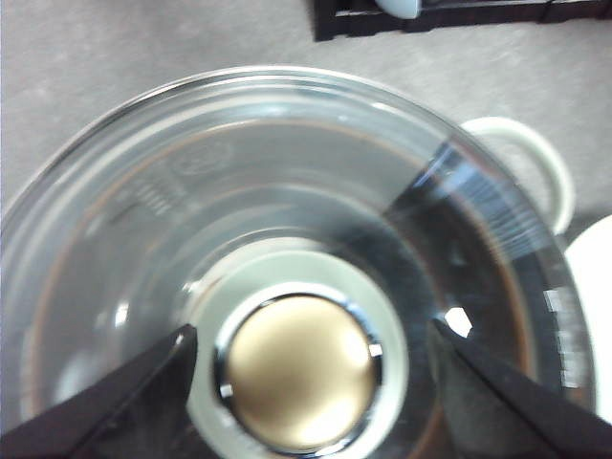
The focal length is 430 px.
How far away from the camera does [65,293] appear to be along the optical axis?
18.5 centimetres

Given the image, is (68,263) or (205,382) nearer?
(205,382)

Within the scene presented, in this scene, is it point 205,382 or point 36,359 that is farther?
point 36,359

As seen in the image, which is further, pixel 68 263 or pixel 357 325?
pixel 68 263

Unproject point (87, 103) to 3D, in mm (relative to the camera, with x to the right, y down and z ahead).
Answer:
(-172, -93, 326)

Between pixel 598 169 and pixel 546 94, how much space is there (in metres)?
0.07

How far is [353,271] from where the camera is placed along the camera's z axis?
143 millimetres

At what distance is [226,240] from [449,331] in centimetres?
15.4

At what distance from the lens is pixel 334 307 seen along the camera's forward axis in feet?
0.39

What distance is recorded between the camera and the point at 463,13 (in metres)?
0.35

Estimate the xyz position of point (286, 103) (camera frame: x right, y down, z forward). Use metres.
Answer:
(-0.014, -0.056, 0.194)

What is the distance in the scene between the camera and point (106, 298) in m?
0.20

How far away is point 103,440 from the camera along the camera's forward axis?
78mm

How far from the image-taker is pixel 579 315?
181mm

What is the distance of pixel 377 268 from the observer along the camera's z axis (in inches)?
10.51

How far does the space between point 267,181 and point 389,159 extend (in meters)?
0.06

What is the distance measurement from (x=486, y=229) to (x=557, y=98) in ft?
0.75
